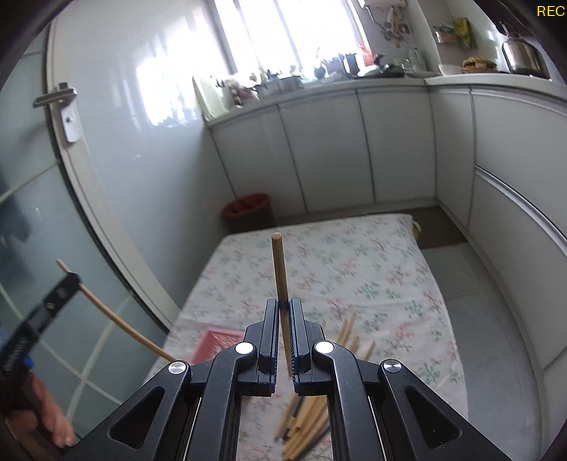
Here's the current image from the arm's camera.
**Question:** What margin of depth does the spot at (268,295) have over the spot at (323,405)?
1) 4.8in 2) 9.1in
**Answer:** 2)

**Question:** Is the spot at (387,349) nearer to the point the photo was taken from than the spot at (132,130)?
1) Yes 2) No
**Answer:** 1)

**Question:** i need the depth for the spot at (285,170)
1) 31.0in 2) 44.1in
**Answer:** 2)

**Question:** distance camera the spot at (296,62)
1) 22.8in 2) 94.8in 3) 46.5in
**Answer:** 3)

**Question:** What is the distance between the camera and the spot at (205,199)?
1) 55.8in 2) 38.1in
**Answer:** 2)

